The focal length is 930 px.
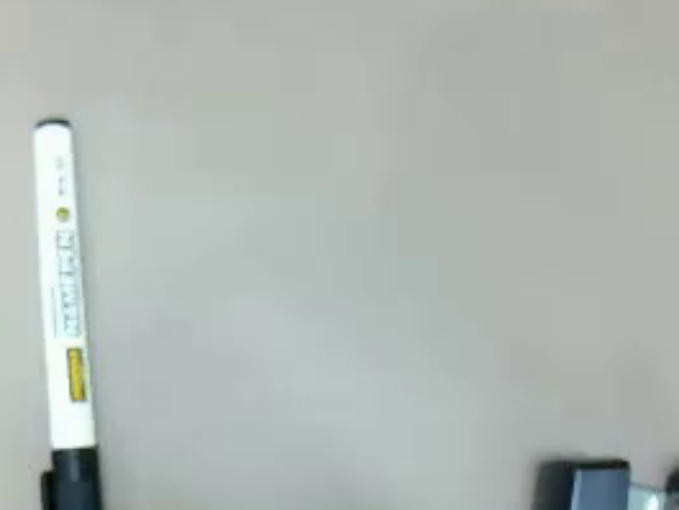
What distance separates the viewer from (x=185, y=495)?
0.234 meters

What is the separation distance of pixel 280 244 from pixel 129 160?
4.7cm

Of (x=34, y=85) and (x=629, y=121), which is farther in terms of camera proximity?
(x=629, y=121)

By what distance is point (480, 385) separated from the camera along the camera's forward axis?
257mm

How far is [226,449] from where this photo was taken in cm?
23.9

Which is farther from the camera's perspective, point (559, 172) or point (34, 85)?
point (559, 172)

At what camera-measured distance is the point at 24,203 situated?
0.240 m

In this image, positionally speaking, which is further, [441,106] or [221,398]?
[441,106]

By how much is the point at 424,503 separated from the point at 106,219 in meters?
0.115

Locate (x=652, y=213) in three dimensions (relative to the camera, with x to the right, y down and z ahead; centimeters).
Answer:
(9.8, -1.4, 28.1)

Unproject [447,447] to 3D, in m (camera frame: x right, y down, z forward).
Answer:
(0.030, 0.052, 0.252)

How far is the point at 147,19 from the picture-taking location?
25.8cm

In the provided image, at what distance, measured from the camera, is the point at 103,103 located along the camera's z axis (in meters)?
0.250

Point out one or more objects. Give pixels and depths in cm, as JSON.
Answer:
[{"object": "marker", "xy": [73, 367], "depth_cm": 22.8}]

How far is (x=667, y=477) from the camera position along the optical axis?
0.868 feet

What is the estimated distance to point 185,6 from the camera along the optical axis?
0.858 ft

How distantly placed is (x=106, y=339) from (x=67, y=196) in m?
0.039

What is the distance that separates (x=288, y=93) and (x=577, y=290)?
0.333ft
